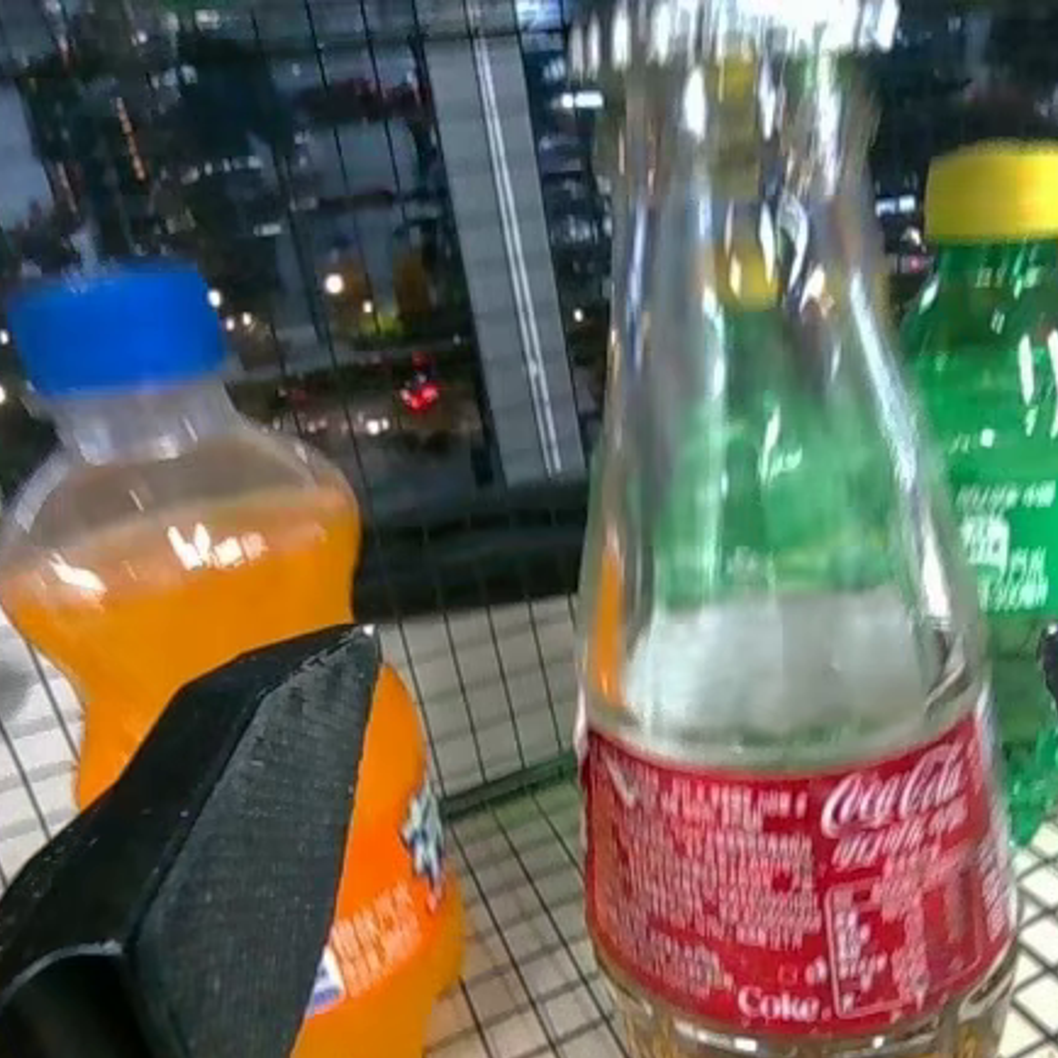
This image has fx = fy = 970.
To reach the bottle at (1003,352) from the image centre, should the gripper move towards or away from the image's left edge?
Answer:
away from
Seen from the reverse side of a transparent slide of this photo, which side of the cap at (135,327) is the bottle at (1003,352) on: right or left?
Answer:
left
